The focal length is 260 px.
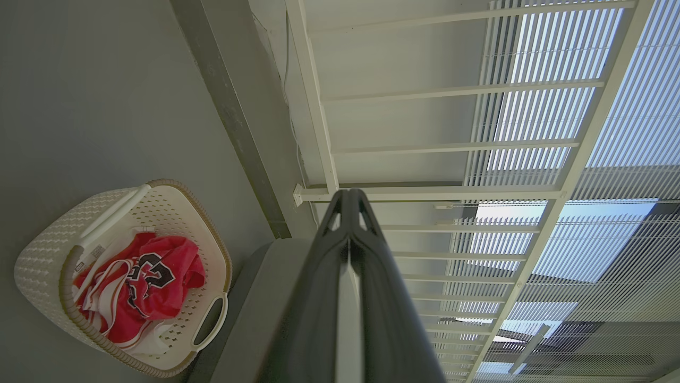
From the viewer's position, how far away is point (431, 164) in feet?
3.774

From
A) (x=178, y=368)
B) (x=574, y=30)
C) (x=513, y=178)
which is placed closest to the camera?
(x=178, y=368)

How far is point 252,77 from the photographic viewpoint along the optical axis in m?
0.766

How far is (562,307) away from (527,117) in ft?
4.292

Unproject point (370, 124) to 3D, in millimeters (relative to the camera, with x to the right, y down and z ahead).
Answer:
(136, -251, 1105)

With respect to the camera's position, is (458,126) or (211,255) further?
(458,126)

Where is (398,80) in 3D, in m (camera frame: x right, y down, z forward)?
(0.226, -0.391, 0.978)

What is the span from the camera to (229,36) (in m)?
0.662

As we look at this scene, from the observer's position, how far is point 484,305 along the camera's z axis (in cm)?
135.0

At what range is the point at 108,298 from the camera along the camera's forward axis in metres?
0.372

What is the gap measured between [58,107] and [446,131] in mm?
1127

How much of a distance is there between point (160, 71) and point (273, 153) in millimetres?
413

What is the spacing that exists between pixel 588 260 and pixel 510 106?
1046 millimetres

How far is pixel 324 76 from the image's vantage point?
1.004 m

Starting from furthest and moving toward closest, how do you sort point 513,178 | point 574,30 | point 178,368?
point 513,178 > point 574,30 > point 178,368

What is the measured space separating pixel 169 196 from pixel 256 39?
61.0 centimetres

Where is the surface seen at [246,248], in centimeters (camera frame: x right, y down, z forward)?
(-29.9, 21.3, 83.6)

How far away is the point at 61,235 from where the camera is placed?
0.952 feet

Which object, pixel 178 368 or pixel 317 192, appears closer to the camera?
pixel 178 368

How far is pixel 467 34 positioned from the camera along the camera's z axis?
847 mm

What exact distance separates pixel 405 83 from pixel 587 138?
0.608 m

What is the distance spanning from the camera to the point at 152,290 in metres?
0.417

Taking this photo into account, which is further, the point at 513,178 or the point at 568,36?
the point at 513,178
